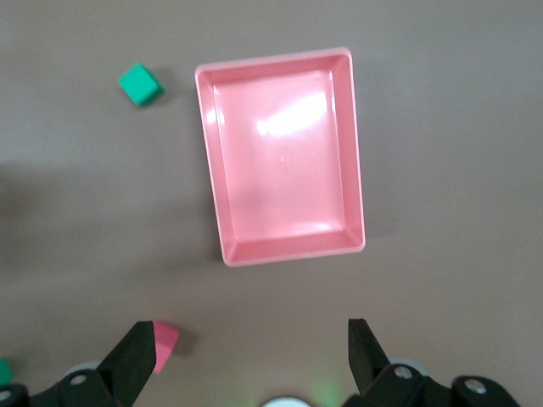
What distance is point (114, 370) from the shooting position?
0.373ft

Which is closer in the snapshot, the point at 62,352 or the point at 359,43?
the point at 359,43

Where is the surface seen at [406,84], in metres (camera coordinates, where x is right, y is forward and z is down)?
(0.244, 0.597, -0.221)

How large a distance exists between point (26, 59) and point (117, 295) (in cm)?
47.1

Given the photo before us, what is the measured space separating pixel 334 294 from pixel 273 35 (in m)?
0.511

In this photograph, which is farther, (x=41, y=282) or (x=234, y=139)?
(x=41, y=282)

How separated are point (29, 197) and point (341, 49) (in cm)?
63.2

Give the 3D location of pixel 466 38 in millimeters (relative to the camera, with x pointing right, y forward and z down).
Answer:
(346, 583, -299)

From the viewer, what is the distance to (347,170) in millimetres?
585

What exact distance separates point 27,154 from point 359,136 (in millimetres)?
626

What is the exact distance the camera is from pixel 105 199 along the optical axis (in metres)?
0.632

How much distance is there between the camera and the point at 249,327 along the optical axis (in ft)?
2.254

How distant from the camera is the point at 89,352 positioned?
69.4 centimetres

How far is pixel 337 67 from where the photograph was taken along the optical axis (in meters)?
0.558

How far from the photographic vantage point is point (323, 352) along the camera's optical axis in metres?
0.700

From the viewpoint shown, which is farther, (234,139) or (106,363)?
(234,139)

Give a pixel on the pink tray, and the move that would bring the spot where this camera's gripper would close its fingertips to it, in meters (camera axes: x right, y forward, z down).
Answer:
(356, 170), offset (0.146, 0.371, -0.116)

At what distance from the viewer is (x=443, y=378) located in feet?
2.350
